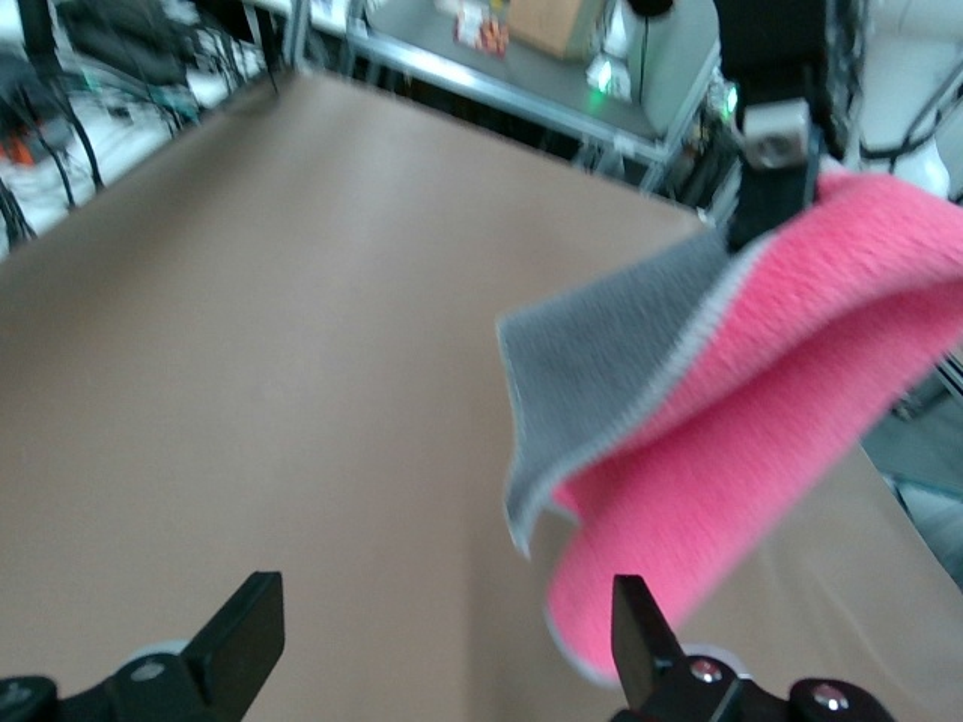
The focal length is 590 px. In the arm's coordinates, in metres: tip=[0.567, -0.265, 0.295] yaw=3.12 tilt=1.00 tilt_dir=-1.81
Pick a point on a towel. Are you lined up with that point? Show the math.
Towel: at (721, 452)
Spot straight below the gripper: below the picture
Error right in the picture ≈ 0.118 m
Error up in the picture ≈ 0.083 m
Picture right, in the arm's axes = (cos(yaw), sin(yaw)) = (cos(3.12), sin(3.12)) = (-1.000, 0.022)
Picture up, in the arm's axes = (-sin(yaw), cos(yaw)) = (-0.022, -1.000)
Move = error right × picture right + error up × picture up = 0.118 × (-1.000, 0.022) + 0.083 × (-0.022, -1.000) = (-0.120, -0.080) m
Target = tip + move = (0.567, -0.265) + (-0.120, -0.080) = (0.447, -0.345) m
Distance to move = √((-0.120)² + (-0.080)²) = 0.144 m
Lined up (within 0.02 m)? 0.144 ≥ 0.02, so no
